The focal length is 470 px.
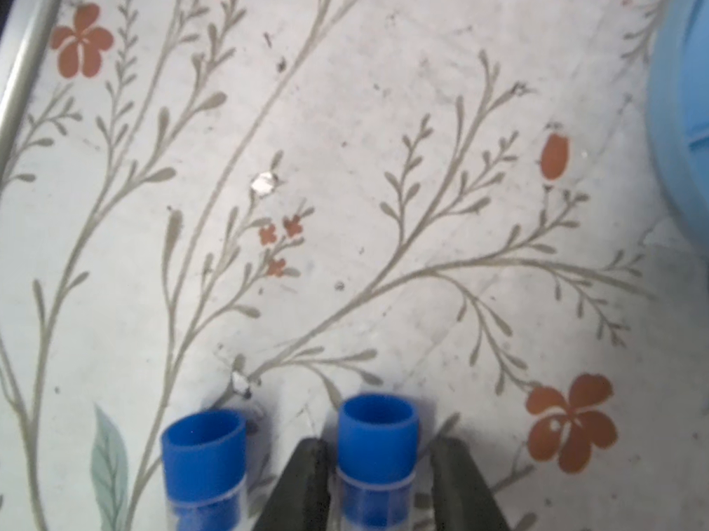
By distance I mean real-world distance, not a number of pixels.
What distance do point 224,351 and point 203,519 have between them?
0.095 feet

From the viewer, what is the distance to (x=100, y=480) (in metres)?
0.11

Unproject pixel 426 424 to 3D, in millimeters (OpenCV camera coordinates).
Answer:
(15, 30, 103)

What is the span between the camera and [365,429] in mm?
92

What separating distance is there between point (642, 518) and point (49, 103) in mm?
151

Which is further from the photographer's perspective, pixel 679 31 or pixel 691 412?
pixel 691 412

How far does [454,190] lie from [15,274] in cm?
9.9

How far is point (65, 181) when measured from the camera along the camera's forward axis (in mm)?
107

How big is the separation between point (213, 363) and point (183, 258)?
2.2 centimetres

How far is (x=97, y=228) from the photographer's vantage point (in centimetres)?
10.7

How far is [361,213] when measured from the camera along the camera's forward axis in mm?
99

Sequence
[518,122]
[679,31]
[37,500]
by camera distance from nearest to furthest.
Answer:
1. [679,31]
2. [518,122]
3. [37,500]

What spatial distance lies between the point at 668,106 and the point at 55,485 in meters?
0.14

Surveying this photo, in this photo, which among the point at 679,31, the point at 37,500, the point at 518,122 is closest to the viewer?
the point at 679,31

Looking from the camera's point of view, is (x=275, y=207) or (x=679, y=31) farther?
(x=275, y=207)

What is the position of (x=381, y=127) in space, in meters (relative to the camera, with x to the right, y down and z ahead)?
(0.006, -0.028, 0.096)

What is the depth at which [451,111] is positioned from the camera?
3.71 inches

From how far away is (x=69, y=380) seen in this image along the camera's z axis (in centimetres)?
11.2

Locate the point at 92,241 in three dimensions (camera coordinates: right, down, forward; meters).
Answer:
(-0.057, -0.006, 0.108)

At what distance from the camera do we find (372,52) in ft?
0.31

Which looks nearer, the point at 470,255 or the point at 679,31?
the point at 679,31

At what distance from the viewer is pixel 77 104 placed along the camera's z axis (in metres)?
0.10
